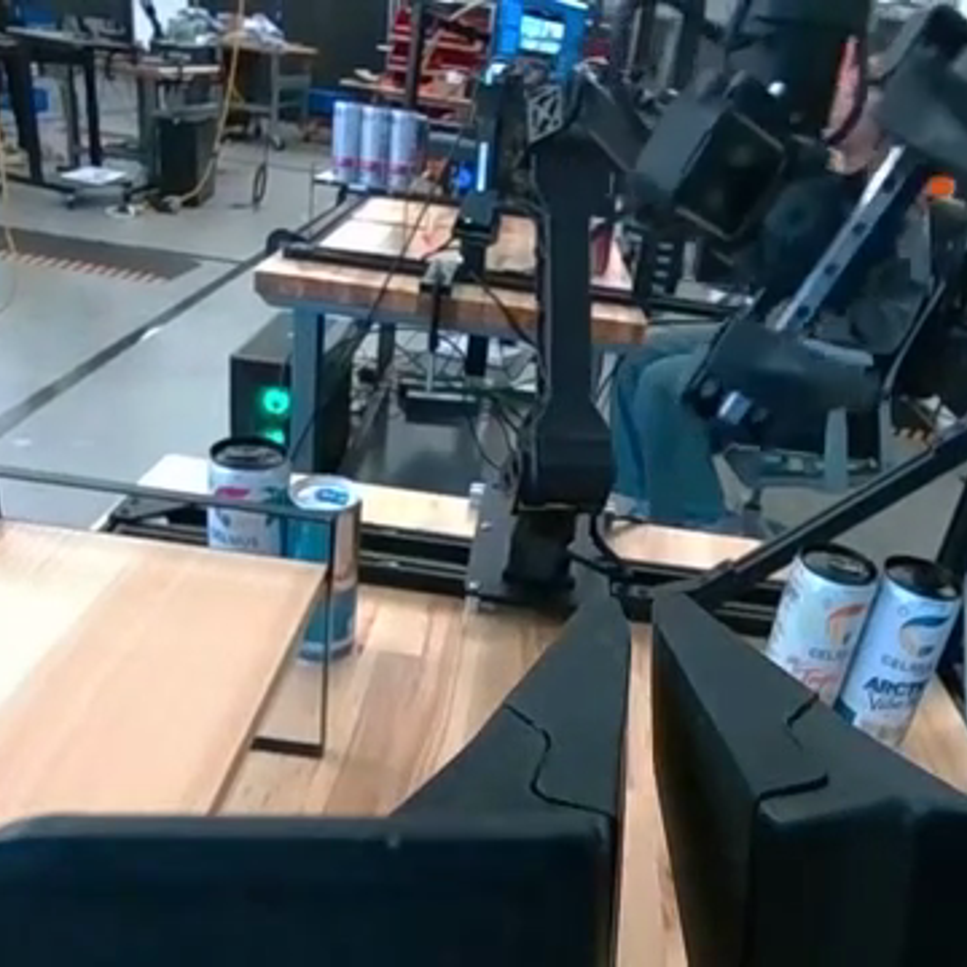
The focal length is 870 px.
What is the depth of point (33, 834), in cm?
3.6
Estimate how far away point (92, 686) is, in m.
0.402
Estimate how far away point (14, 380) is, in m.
2.999
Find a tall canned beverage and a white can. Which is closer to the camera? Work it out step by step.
Tall canned beverage: pixel (911, 616), depth ≈ 58.3 cm
White can: pixel (374, 116), depth ≈ 189.8 cm
Compare the depths: 58.3 < 189.8
Closer: tall canned beverage
